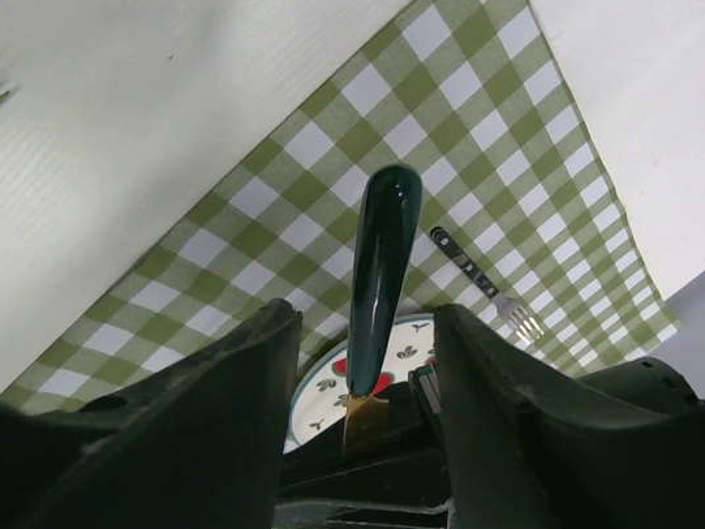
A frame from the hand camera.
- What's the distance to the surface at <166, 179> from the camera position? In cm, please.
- I'd say 30.7 centimetres.
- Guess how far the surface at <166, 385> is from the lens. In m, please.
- Roughly 0.083 metres.
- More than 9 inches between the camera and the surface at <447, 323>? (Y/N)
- N
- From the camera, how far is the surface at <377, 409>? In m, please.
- 0.208 metres.
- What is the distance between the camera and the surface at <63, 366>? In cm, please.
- Looks like 37.1 centimetres.
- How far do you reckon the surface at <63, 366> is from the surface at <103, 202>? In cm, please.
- Approximately 14.1 centimetres.
